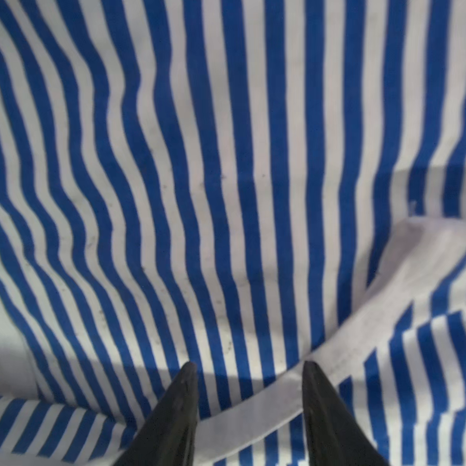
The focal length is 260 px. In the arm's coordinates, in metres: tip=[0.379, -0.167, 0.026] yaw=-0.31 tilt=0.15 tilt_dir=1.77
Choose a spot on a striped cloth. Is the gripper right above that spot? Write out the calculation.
Striped cloth: pixel (185, 159)
Spot straight below the gripper: (252, 354)
Error right in the picture ≈ -0.022 m
Error up in the picture ≈ 0.072 m
Picture right, in the arm's axes = (cos(yaw), sin(yaw)) = (cos(-0.31), sin(-0.31)) = (0.952, -0.305)
Picture up, in the arm's axes = (-sin(yaw), cos(yaw)) = (0.305, 0.952)
Move = error right × picture right + error up × picture up = -0.022 × (0.952, -0.305) + 0.072 × (0.305, 0.952) = (0.001, 0.075) m
Goal = tip + move = (0.379, -0.167) + (0.001, 0.075) = (0.380, -0.092) m
Distance to move = √(0.001² + 0.075²) = 0.075 m
Lined up (within 0.02 m)? 0.075 ≥ 0.02, so no
